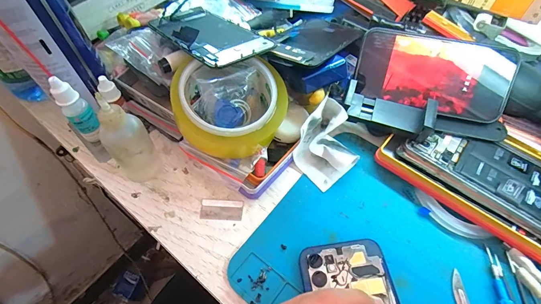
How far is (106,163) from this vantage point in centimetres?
30.1

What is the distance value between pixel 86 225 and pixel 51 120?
20.68 inches

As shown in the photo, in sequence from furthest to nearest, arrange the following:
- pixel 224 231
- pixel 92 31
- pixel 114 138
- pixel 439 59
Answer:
pixel 92 31 → pixel 439 59 → pixel 224 231 → pixel 114 138

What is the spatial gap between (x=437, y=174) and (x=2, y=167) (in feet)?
2.078

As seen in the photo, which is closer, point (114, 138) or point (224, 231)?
point (114, 138)

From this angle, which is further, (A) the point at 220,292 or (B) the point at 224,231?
(B) the point at 224,231

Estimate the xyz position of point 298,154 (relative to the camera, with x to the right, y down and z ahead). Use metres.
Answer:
(0.028, 0.002, 0.303)

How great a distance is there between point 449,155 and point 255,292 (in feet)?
0.717

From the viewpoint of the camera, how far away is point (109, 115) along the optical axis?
0.225 metres

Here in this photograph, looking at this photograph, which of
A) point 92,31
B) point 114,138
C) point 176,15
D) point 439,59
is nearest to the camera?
point 114,138

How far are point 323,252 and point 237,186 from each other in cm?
9.1

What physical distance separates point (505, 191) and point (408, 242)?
0.313ft

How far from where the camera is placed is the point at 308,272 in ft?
0.788

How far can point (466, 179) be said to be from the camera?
0.273 m

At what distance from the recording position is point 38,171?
55.1 cm

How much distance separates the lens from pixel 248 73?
10.87 inches

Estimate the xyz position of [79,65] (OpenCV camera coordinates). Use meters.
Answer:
(-0.183, -0.082, 0.288)

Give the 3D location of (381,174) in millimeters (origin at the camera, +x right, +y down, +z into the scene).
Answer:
(109, 22, 296)

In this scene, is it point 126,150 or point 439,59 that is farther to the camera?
point 439,59

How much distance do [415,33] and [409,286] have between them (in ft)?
0.771

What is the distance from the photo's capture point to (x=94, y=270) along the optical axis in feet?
2.934

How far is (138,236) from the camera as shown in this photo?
3.144ft

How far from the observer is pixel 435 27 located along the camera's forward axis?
343mm
